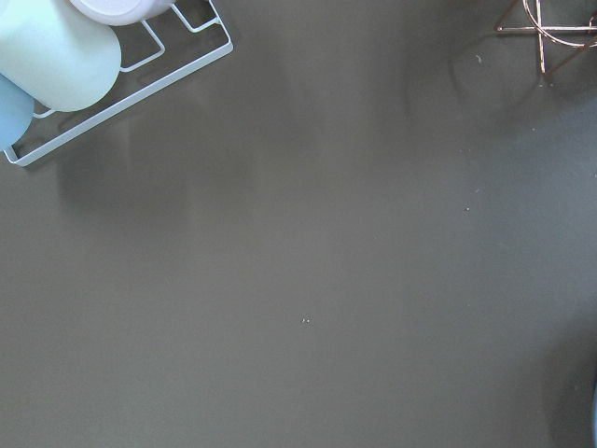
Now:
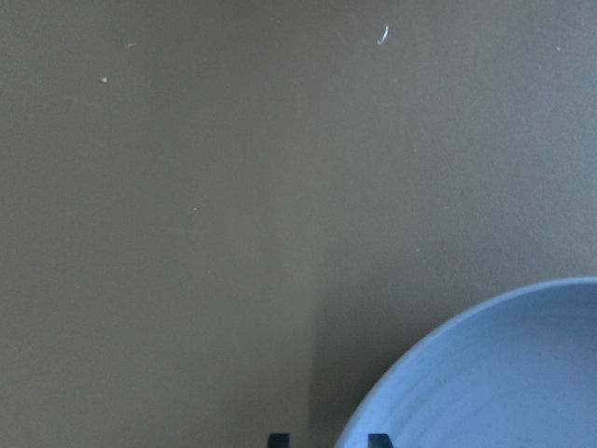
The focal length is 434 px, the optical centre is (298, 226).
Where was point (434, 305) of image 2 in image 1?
out of view
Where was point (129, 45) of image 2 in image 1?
[476, 189]
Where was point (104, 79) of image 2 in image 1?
[468, 207]
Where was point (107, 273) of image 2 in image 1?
[481, 297]
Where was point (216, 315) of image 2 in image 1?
[532, 314]
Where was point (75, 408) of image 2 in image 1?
[474, 357]
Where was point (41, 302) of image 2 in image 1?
[454, 312]
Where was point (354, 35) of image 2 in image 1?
[584, 171]
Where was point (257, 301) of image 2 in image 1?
[550, 306]
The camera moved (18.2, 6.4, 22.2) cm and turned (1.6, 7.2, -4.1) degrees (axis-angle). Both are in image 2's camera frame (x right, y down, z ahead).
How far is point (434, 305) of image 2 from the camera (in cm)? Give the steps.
In image 1: out of view, so can't triangulate
Estimated depth ≈ 18.4 cm
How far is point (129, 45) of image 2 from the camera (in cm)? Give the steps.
In image 1: (476, 189)
Lens distortion: small
With the camera's turn undone = (476, 189) rotated by (-1.6, -7.2, 4.1) degrees = (417, 213)
Parallax in x = 417 - 129 = 288 px
Pixels from centre = 417 - 298 = 119 px
Depth = (focal length · move right - pixels from centre · move ahead) / parallax = (434 · 18.2 - 119 · 22.2) / 288 = (7898.8 - 2641.8) / 288 = 5257 / 288 = 18.3 cm
